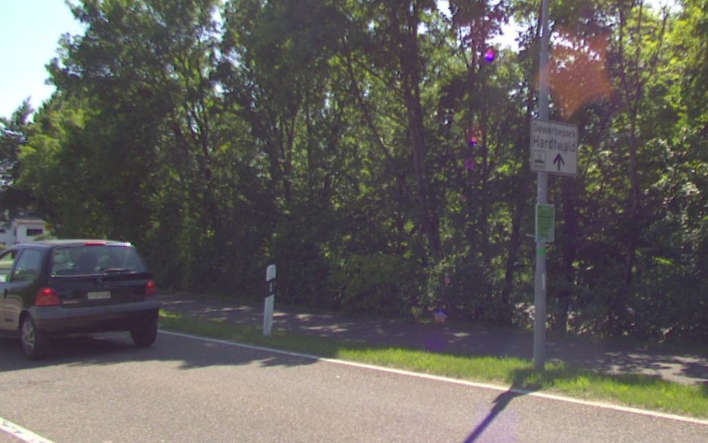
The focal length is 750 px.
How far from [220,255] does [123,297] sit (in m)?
17.5

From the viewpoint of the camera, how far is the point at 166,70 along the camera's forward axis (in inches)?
1058

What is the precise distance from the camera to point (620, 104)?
586 inches

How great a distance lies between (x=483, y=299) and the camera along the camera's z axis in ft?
50.6

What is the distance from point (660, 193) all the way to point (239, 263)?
45.1ft

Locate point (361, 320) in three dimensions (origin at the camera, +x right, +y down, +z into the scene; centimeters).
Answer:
(19, 218, 1714)

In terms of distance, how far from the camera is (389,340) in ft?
42.1

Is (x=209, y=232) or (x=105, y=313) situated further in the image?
(x=209, y=232)

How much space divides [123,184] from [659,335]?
69.7 feet

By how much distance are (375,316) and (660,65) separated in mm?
8408

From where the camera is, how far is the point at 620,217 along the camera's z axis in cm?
1389

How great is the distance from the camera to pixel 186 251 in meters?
26.8

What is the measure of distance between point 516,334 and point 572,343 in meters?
1.63

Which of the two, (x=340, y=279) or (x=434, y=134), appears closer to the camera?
(x=340, y=279)

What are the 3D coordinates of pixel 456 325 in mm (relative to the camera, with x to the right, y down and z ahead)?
(2122, 2099, 15401)

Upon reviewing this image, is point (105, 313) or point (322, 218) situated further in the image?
point (322, 218)

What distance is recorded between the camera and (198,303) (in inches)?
373

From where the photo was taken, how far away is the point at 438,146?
21.6 meters

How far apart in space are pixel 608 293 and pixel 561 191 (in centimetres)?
279

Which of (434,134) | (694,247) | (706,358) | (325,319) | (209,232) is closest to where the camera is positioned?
(706,358)

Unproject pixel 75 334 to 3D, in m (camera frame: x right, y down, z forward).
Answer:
(-3.02, 1.20, 8.68)

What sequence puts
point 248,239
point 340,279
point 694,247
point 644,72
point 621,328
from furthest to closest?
point 248,239 → point 340,279 → point 644,72 → point 621,328 → point 694,247

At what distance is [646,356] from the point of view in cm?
1084
